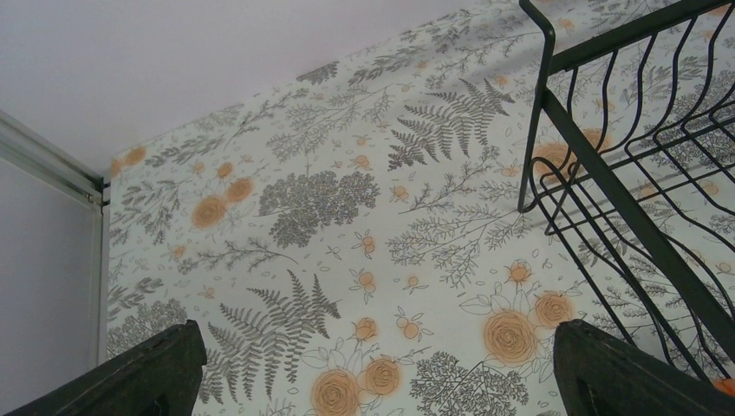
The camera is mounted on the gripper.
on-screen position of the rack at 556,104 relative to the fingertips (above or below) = above
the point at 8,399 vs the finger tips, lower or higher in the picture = lower
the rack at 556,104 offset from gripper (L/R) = 4 inches to the right
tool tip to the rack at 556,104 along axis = 5 inches
